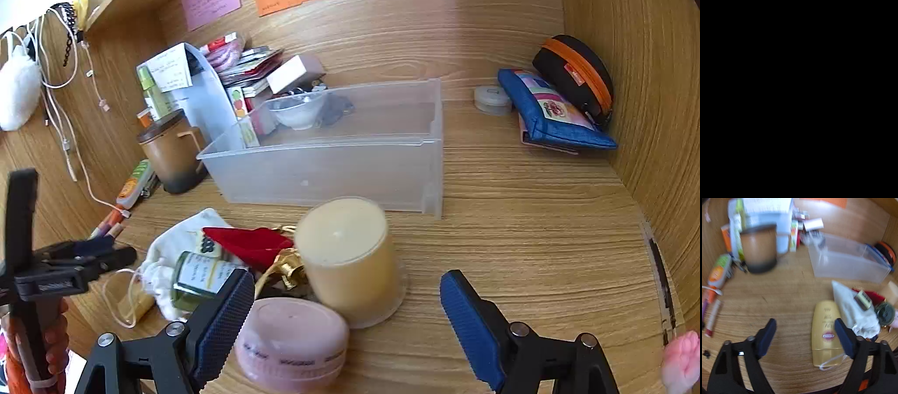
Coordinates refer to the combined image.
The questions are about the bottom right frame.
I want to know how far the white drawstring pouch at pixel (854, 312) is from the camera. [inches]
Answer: About 4.5 in.
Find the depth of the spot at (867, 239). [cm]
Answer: About 35.2 cm.
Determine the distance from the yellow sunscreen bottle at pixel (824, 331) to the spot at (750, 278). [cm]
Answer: About 19.9 cm.
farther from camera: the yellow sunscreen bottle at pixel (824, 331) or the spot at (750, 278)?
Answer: The spot at (750, 278).
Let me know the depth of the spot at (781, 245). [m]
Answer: About 0.273 m.
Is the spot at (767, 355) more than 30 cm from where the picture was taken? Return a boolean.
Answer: False
